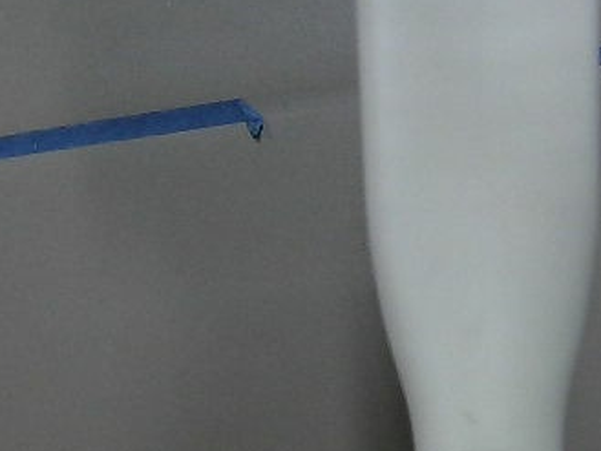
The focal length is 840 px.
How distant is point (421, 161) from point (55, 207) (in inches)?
10.56

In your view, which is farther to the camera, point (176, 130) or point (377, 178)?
point (176, 130)

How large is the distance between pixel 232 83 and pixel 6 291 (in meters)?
0.13

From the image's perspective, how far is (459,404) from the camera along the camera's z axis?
13.5cm

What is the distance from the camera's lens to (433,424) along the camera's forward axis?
0.14m

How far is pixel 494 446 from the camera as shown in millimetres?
134

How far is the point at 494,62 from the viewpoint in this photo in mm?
136

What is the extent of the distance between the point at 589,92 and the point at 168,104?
0.839 feet

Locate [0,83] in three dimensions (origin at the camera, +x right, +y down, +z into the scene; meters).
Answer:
(-0.127, -0.060, 0.385)

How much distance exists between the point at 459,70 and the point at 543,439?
62 mm

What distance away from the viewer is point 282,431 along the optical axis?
0.35m

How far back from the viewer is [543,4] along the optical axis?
0.14 meters

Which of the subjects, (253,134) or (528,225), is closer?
(528,225)

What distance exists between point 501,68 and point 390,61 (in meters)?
0.02

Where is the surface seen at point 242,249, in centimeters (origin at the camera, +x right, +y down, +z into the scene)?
(-2.4, 1.0, 36.2)

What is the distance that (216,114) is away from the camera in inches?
14.48

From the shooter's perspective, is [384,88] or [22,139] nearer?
[384,88]

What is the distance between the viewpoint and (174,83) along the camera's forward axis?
1.220 feet

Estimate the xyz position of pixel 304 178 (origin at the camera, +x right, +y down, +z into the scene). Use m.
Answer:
(0.002, -0.020, 0.360)

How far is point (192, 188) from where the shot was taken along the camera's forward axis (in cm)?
36.8

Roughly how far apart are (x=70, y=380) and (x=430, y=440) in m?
0.26
